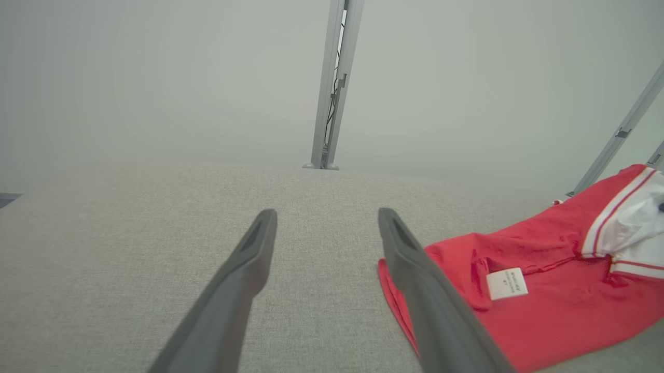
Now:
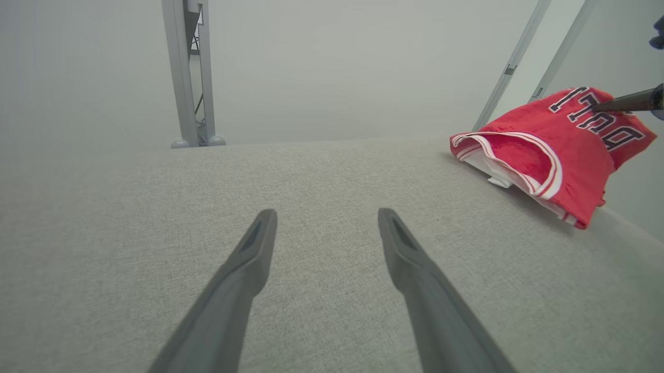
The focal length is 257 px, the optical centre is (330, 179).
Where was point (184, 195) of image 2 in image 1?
[337, 195]
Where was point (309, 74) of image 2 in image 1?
[413, 124]
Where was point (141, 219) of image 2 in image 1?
[318, 203]
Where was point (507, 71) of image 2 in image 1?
[620, 134]
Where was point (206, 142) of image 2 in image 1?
[325, 167]
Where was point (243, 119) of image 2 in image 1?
[355, 154]
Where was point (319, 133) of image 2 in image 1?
[413, 171]
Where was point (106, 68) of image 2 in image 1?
[279, 111]
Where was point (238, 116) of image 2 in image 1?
[353, 151]
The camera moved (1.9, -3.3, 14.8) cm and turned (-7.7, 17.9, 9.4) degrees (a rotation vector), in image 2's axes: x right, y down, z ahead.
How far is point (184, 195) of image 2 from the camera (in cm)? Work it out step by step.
In image 1: (337, 195)
Lens distortion: small
With the camera's turn undone = (337, 195) rotated by (7.7, -17.9, -9.4) degrees = (255, 166)
Parallax in x = 255 - 184 = 71 px
Pixels from centre = 255 - 330 = -75 px
Depth = (focal length * move right - pixels from centre * move ahead) / parallax = (257 * 1.9 - (-75) * 14.8) / 71 = (488.3 - (-1110)) / 71 = 1598.3 / 71 = 22.5 cm
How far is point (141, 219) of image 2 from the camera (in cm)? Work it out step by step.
In image 1: (318, 203)
Lens distortion: small
With the camera's turn undone = (318, 203) rotated by (7.7, -17.9, -9.4) degrees = (236, 177)
Parallax in x = 236 - 141 = 95 px
Pixels from centre = 236 - 330 = -94 px
Depth = (focal length * move right - pixels from centre * move ahead) / parallax = (257 * 1.9 - (-94) * 14.8) / 95 = (488.3 - (-1391.2)) / 95 = 1879.5 / 95 = 19.8 cm
